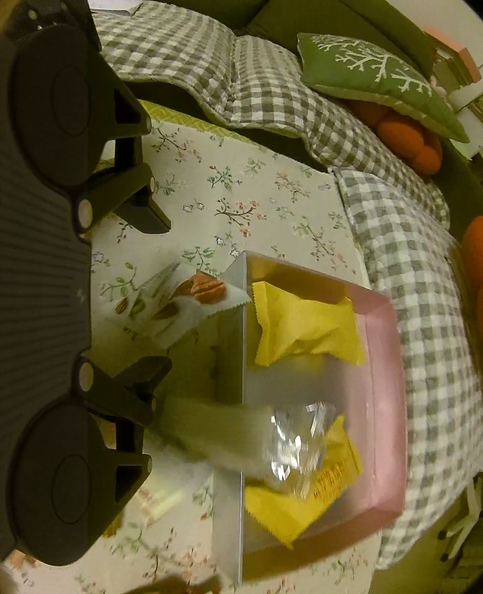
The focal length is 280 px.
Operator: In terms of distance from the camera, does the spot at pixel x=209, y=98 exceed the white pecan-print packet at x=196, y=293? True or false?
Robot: true
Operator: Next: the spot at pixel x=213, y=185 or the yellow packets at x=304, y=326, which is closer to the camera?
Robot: the yellow packets at x=304, y=326
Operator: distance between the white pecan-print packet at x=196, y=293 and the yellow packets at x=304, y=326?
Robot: approximately 0.092 meters
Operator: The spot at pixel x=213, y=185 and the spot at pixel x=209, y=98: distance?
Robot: approximately 0.147 meters
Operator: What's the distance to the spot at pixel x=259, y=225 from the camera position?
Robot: approximately 0.290 meters
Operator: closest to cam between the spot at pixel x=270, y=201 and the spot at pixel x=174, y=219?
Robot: the spot at pixel x=174, y=219
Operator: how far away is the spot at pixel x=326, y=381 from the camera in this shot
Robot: approximately 0.254 meters
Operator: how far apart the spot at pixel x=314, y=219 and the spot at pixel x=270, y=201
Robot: approximately 0.065 meters
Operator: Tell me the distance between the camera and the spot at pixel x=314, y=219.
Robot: approximately 0.335 meters
